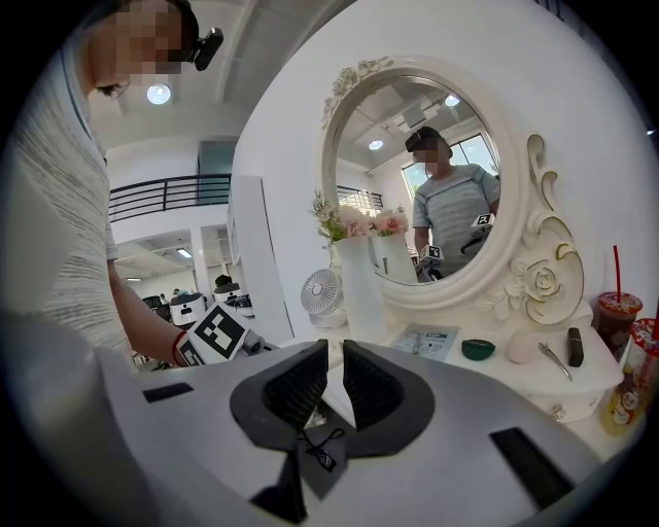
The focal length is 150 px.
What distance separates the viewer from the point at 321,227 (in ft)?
1.112

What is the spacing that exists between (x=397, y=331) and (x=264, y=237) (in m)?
1.157

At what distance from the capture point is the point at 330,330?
1.495ft

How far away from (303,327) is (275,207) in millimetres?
881

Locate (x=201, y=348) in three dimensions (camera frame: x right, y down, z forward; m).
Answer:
(-0.141, 0.091, 0.124)

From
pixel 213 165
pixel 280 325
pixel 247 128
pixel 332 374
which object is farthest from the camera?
pixel 213 165

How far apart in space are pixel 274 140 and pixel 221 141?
4111 millimetres

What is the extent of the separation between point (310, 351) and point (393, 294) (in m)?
0.324

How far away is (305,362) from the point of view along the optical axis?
76 mm

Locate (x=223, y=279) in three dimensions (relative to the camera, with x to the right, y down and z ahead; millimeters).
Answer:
(-2033, 294, 2533)

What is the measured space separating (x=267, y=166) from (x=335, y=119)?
0.926 m

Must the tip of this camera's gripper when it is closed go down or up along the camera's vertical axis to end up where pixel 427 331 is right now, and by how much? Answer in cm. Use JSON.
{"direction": "down", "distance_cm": 9.5}

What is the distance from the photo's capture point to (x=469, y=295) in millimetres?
233

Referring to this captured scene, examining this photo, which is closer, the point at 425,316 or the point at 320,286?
the point at 425,316

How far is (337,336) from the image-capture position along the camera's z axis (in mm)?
416

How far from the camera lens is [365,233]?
12.84 inches

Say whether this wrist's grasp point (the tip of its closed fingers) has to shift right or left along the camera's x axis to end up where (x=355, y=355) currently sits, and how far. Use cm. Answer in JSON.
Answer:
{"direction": "right", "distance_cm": 2.0}

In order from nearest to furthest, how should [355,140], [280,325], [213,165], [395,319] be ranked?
[395,319] → [355,140] → [280,325] → [213,165]

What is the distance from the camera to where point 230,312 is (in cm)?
18.3

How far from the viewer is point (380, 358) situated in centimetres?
7.6

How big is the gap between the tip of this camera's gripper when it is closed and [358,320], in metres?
0.250

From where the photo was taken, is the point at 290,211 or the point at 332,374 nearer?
the point at 332,374

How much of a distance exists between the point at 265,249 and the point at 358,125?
1.043 meters

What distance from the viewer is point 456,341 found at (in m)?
0.229

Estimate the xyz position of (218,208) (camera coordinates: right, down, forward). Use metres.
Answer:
(-2.491, -1.203, 2.826)

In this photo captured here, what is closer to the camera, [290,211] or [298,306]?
[290,211]

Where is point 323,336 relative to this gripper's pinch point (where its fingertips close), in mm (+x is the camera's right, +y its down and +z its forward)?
(-23, 171, 348)
